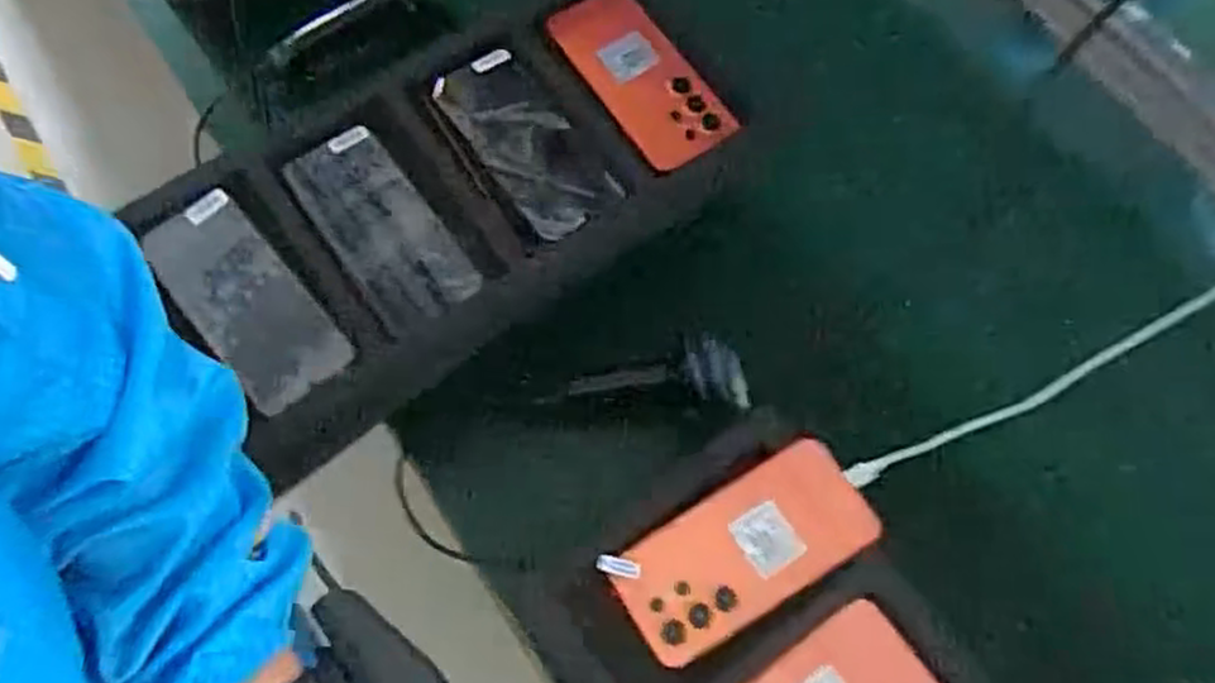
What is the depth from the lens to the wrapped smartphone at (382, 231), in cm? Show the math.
Opposite edges: (322, 143), (441, 316)
Actual size across the line of sight ≈ 15.6 cm
Apparent size = √((441 - 322)² + (316 - 143)²) = 210 px
Focal length ≈ 930 px
Distance from the camera = focal length × actual size / apparent size = 930 × 15.6 / 210 = 69.1 cm
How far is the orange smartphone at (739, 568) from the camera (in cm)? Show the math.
Opposite edges: (631, 622), (854, 487)
Actual size across the line of sight ≈ 17.5 cm
Apparent size = √((854 - 631)² + (622 - 487)²) = 261 px
Distance from the camera = focal length × actual size / apparent size = 930 × 17.5 / 261 = 62.4 cm
